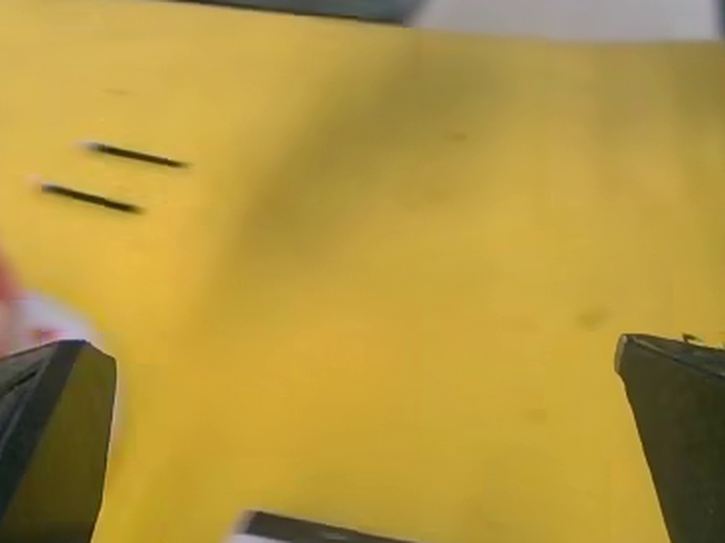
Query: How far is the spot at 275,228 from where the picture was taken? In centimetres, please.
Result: 28.0 centimetres
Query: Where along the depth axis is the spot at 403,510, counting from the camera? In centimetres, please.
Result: 18.9 centimetres
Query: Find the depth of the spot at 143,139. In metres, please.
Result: 0.330 metres
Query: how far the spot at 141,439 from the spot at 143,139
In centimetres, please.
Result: 16.5 centimetres
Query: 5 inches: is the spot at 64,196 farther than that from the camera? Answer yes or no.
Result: yes
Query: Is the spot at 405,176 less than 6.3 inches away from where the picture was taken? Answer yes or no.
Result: no
